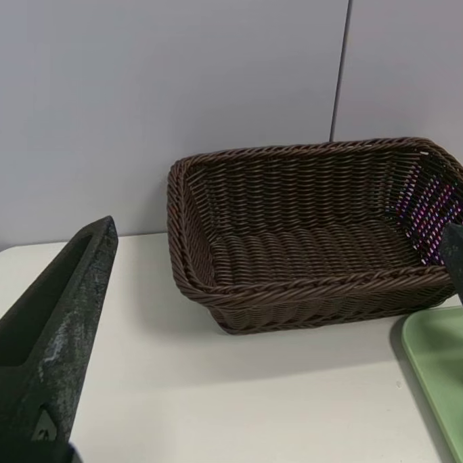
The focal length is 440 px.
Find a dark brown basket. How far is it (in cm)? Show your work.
Position in the image: (309, 222)
Endpoints: (334, 143), (351, 320)
Apparent size = sqrt((351 - 334)**2 + (320 - 143)**2) = 178 px
Real size ~ 18.9 cm
Depth = focal length * real size / apparent size = 440 * 18.9 / 178 = 46.7 cm
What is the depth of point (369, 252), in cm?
48.8
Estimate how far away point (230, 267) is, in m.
0.474
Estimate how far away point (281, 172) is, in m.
0.477
